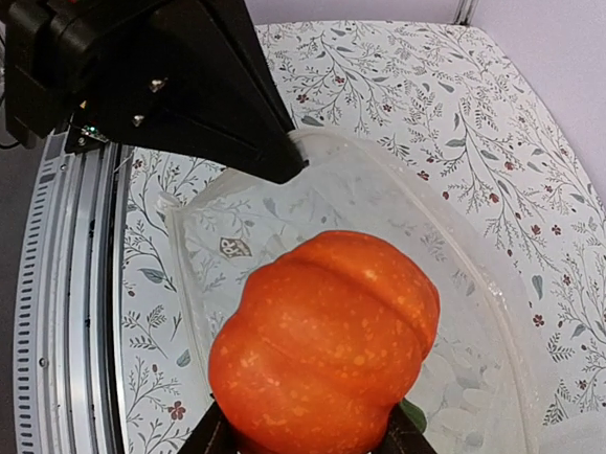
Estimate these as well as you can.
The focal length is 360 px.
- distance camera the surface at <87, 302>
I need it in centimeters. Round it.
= 35
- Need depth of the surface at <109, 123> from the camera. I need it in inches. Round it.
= 5
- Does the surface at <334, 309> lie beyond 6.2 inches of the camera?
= Nope.
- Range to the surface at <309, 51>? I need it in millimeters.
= 563
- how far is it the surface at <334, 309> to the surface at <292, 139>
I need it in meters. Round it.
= 0.07
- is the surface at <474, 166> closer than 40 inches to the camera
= Yep.
